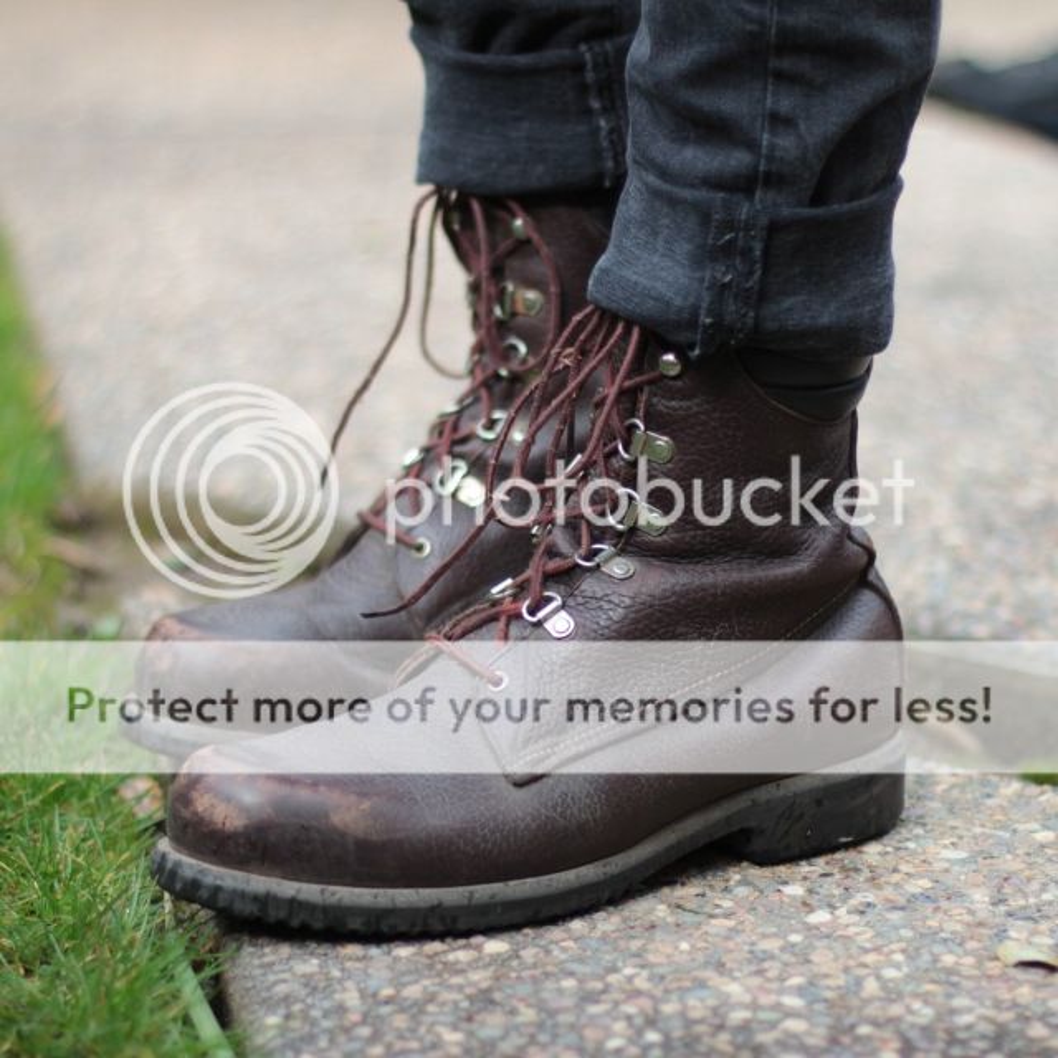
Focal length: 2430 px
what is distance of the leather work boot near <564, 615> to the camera 101.4cm or so.
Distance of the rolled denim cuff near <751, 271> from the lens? Approximately 96.0cm.
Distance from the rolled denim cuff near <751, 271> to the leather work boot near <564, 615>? Around 16.5cm, point to point.
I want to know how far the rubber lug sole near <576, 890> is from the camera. Around 99.8cm.
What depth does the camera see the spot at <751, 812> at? Depth: 104.2cm.
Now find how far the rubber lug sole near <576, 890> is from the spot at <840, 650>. approx 15.9cm
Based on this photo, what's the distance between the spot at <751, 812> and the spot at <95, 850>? The distance is about 29.4cm.
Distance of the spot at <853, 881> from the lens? Depth: 103.8cm.
